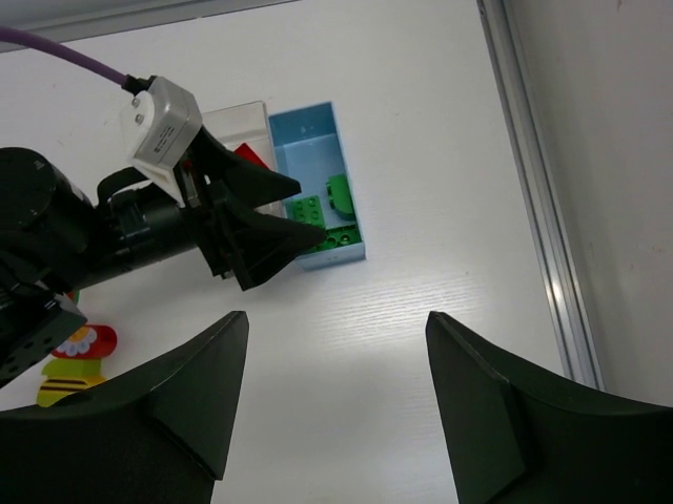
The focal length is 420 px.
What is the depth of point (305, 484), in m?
0.44
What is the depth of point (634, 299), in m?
0.40
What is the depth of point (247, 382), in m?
0.47
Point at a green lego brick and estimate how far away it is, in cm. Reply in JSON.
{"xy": [338, 184], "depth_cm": 46.6}
